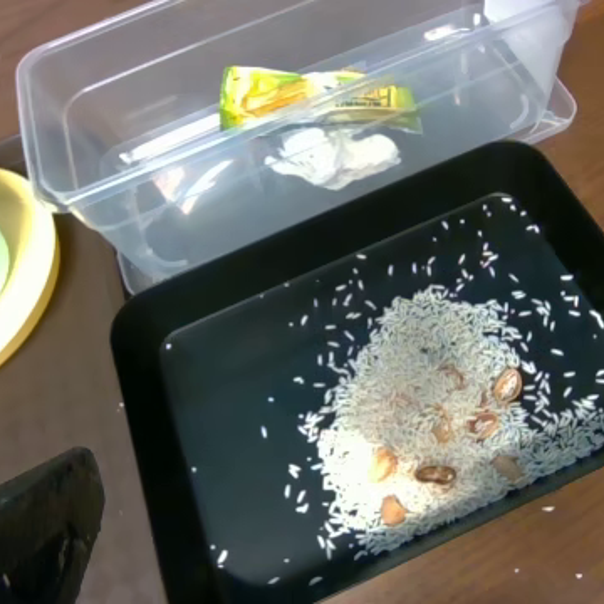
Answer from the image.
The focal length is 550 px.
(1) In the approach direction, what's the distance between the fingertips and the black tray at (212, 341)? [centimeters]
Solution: 21.7 centimeters along the approach axis.
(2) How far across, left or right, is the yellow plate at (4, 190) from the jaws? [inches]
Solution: I'd say 10.1 inches to the left.
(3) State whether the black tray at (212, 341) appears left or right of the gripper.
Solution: Left, judging by the image.
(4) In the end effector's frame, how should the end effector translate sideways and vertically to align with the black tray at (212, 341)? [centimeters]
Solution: It's 9.2 centimeters to the left and 8.9 centimeters down in the gripper's frame.
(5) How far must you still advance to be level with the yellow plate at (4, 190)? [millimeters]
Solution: The yellow plate at (4, 190) is 307 millimeters ahead.
